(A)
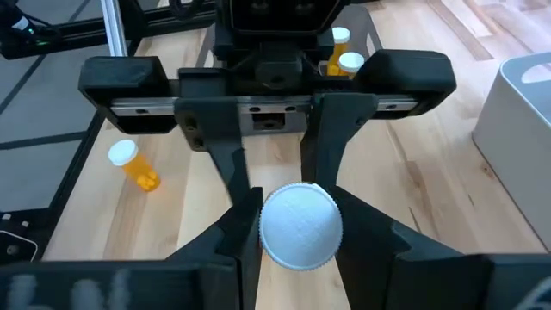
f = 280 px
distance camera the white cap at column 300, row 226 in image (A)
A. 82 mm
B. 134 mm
A

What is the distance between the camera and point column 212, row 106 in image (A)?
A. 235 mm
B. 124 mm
B

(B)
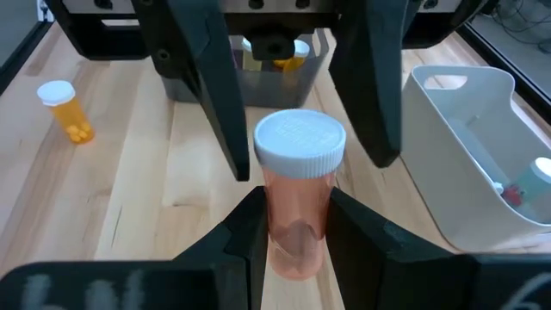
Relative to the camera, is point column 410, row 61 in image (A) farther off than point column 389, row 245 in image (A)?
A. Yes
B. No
A

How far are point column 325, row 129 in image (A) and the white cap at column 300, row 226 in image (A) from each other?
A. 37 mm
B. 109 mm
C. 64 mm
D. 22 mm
C

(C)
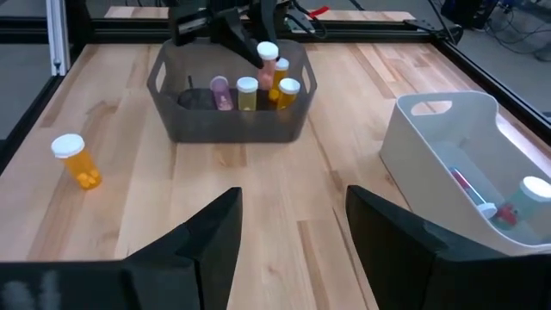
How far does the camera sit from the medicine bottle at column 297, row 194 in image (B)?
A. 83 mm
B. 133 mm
A

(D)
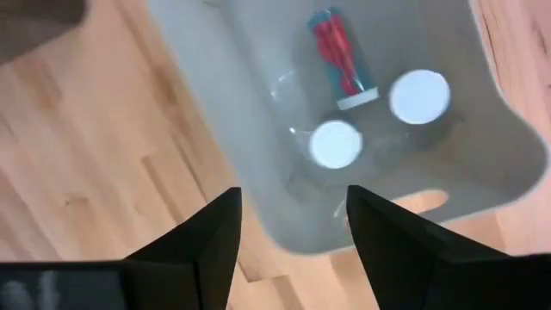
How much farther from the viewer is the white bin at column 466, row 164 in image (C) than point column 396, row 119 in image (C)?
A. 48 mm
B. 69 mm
A

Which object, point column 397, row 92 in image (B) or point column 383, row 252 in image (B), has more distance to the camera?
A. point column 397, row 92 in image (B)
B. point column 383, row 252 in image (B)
A

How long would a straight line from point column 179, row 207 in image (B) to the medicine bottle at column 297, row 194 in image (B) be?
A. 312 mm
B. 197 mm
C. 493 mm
B

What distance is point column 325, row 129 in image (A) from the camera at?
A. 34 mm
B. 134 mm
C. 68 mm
B

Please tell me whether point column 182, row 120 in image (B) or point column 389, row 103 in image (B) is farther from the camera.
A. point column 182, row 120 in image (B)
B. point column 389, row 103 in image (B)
A

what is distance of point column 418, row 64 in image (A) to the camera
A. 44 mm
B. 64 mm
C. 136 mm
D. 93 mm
C

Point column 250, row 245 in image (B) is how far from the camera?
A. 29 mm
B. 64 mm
B

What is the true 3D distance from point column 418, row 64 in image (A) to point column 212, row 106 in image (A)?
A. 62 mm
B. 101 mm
B

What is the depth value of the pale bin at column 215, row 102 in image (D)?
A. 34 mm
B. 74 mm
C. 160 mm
C

